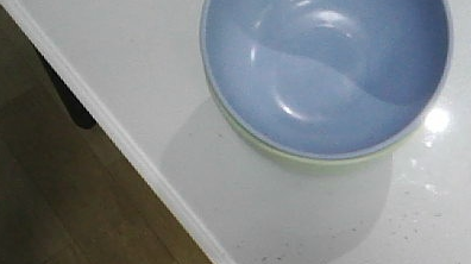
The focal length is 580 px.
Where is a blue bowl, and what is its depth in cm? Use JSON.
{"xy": [325, 27], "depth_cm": 36.7}
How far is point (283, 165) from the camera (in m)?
0.365
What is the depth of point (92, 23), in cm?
39.2
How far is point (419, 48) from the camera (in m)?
0.339
